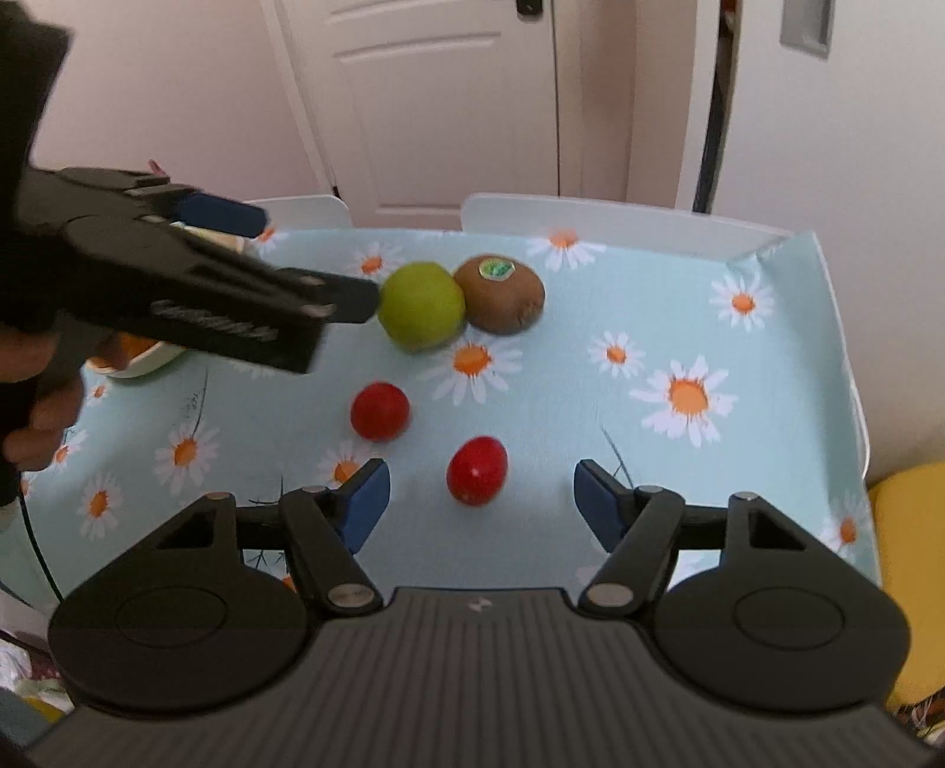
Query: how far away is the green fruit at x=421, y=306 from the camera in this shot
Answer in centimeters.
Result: roughly 25.4 cm
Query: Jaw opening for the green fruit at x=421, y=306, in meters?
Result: roughly 0.052 m
